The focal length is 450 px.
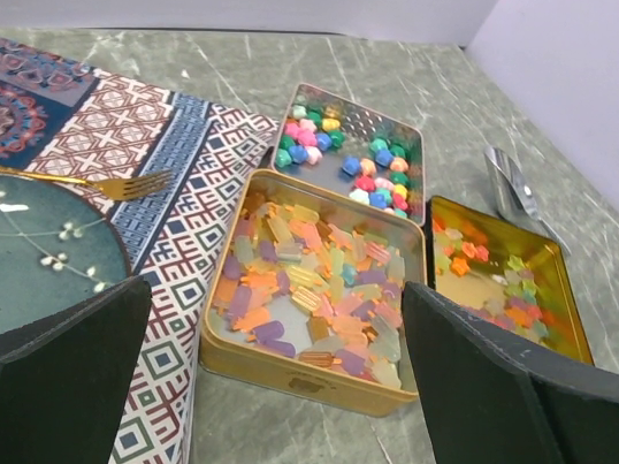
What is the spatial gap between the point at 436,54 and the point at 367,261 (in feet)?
1.842

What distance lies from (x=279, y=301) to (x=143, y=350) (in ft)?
0.393

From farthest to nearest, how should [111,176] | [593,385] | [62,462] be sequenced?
[111,176]
[62,462]
[593,385]

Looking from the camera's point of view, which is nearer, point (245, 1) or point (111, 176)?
point (111, 176)

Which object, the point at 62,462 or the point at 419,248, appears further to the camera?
the point at 419,248

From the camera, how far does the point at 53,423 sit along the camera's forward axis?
0.292 ft

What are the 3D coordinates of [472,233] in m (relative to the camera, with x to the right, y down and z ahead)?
(0.191, 0.001, 0.536)

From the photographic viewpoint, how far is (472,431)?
92 millimetres

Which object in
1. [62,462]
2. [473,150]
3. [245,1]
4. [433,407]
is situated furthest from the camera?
[473,150]

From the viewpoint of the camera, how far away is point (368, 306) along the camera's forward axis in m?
0.427

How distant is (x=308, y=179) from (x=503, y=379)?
44.5 centimetres

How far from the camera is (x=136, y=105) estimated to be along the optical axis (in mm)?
492

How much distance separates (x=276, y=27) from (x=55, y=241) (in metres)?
0.507

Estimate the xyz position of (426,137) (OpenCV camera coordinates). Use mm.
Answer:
(170, -138, 665)

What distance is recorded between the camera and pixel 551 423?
0.065 meters

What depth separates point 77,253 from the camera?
0.352 meters

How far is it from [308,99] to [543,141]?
466 mm

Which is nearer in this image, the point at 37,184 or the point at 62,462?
the point at 62,462

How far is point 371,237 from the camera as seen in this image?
1.553 ft

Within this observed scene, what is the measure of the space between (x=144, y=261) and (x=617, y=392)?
0.371 meters

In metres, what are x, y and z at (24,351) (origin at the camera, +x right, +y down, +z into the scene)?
(-0.054, 0.023, 0.082)

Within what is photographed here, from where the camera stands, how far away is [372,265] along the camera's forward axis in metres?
0.459

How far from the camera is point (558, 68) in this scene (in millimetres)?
805
